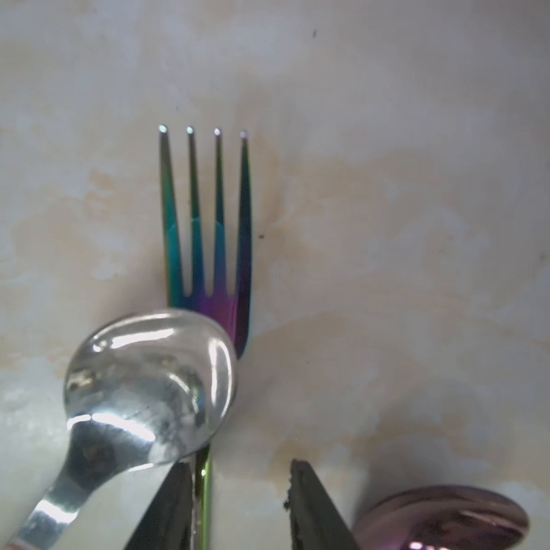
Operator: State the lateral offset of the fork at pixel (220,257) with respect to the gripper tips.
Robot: Left: 0.8 cm.
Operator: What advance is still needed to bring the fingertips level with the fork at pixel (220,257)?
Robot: About 2.0 cm.
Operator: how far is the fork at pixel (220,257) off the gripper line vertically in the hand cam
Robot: Up: 5.5 cm.
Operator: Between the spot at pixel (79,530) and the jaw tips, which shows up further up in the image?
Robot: The jaw tips.
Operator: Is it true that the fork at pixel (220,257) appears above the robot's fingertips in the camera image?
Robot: Yes.
